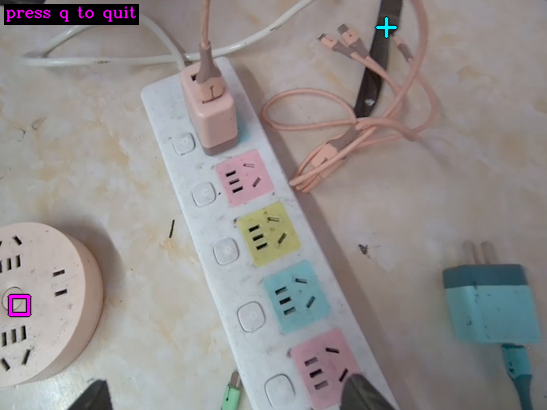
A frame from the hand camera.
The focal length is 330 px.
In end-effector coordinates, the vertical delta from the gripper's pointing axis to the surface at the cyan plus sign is 9.5 cm up.
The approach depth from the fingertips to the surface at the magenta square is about 10.4 cm.
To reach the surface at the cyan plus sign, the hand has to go right.
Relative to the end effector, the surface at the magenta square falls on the left.
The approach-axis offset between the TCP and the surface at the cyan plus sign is 27.5 cm.
